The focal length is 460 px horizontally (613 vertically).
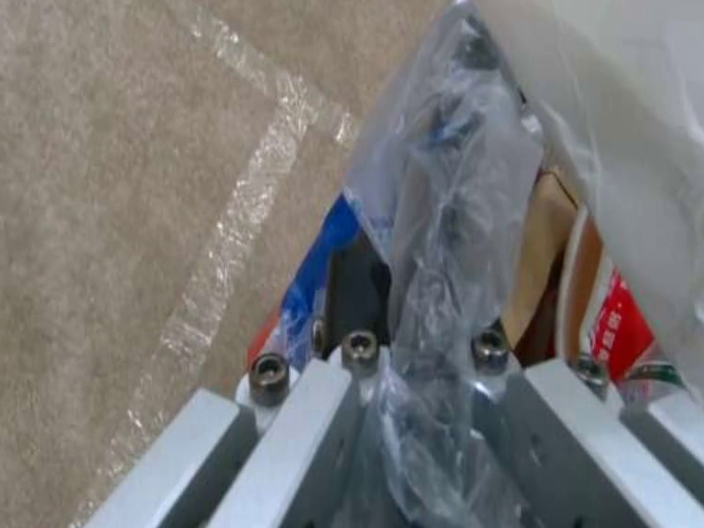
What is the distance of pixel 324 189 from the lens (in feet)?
1.736

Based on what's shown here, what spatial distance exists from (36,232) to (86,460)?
0.165 m

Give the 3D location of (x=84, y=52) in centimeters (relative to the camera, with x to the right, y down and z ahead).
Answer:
(-29.8, -17.7, 49.2)

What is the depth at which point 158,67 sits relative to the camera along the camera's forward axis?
51.7 centimetres

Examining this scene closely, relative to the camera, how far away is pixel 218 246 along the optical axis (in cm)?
46.3

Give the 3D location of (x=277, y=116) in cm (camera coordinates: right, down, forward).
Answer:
(-9.1, -13.6, 54.5)

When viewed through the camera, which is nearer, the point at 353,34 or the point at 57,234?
the point at 57,234

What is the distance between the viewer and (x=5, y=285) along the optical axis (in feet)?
1.272

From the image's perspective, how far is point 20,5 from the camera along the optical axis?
487 mm

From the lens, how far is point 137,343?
1.334 feet

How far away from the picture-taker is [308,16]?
0.624 meters

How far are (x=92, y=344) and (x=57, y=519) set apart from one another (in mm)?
104

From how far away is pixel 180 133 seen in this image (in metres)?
0.495

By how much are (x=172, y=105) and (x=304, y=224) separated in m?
0.181

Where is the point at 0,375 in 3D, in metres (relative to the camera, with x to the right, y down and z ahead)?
(-0.284, 0.067, 0.365)

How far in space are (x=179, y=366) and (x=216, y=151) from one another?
186 millimetres

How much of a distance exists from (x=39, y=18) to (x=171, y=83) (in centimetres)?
14.9

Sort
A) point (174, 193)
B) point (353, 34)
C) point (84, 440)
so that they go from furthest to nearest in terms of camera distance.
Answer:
point (353, 34), point (174, 193), point (84, 440)

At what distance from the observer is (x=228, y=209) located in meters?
0.482

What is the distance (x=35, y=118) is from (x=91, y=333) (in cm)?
18.8

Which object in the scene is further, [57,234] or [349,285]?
[57,234]

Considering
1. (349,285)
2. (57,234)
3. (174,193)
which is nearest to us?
(349,285)

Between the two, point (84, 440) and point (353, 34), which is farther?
point (353, 34)
